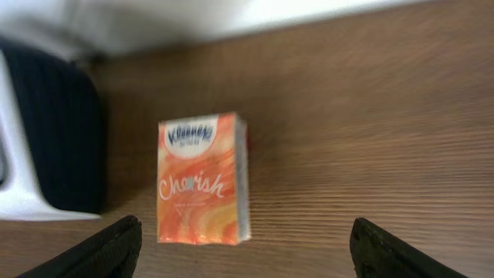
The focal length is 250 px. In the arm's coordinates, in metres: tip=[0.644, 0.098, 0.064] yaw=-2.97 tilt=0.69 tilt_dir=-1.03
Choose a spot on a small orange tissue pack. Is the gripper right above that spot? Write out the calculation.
Small orange tissue pack: pixel (202, 179)
Where the gripper would land: (273, 215)
Gap right in the picture ≈ -0.032 m
Gap up in the picture ≈ 0.021 m
Picture right, in the arm's axes = (cos(yaw), sin(yaw)) = (cos(-2.97), sin(-2.97)) = (-0.985, -0.171)
Picture up, in the arm's axes = (-sin(yaw), cos(yaw)) = (0.171, -0.985)
Move = gap right · picture right + gap up · picture up = -0.032 · (-0.985, -0.171) + 0.021 · (0.171, -0.985) = (0.035, -0.015) m
New position = tip + move = (0.644, 0.098) + (0.035, -0.015) = (0.679, 0.083) m
Distance to move = √(0.035² + (-0.015)²) = 0.038 m
Lined up (within 0.02 m)? 0.038 ≥ 0.02, so no
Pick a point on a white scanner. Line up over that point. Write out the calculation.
White scanner: pixel (31, 155)
Where the gripper would land: (273, 215)
Gap right in the picture ≈ -0.122 m
Gap up in the picture ≈ 0.032 m
Picture right, in the arm's axes = (cos(yaw), sin(yaw)) = (cos(-2.97), sin(-2.97)) = (-0.985, -0.171)
Picture up, in the arm's axes = (-sin(yaw), cos(yaw)) = (0.171, -0.985)
Move = gap right · picture right + gap up · picture up = -0.122 · (-0.985, -0.171) + 0.032 · (0.171, -0.985) = (0.126, -0.011) m
New position = tip + move = (0.644, 0.098) + (0.126, -0.011) = (0.770, 0.087) m
Distance to move = √(0.126² + (-0.011)²) = 0.126 m
Lined up to begin with (within 0.02 m)? 0.126 ≥ 0.02, so no
